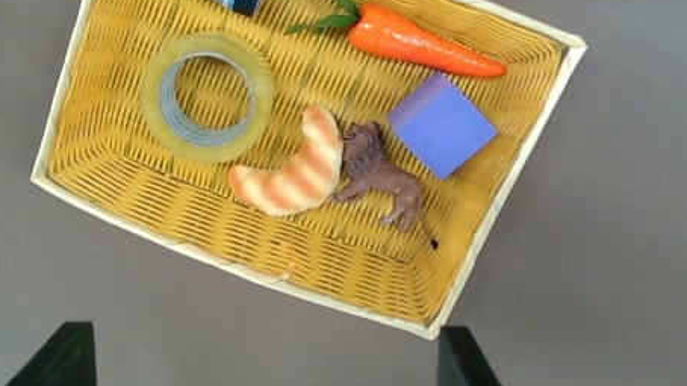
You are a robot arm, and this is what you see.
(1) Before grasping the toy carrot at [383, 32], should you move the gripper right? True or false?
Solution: True
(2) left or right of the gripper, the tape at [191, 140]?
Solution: Left
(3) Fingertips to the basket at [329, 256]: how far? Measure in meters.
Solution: Around 0.39 m
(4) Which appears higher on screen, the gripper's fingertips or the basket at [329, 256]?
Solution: The basket at [329, 256]
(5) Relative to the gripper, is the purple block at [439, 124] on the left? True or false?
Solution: False
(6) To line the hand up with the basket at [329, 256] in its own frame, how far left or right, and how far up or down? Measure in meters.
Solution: Right by 0.03 m, down by 0.11 m
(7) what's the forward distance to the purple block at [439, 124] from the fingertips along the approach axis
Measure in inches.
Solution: Around 12 in
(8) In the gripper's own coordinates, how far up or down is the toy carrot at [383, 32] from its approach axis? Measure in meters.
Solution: Up by 0.10 m
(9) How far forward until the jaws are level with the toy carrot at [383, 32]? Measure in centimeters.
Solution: Around 34 cm
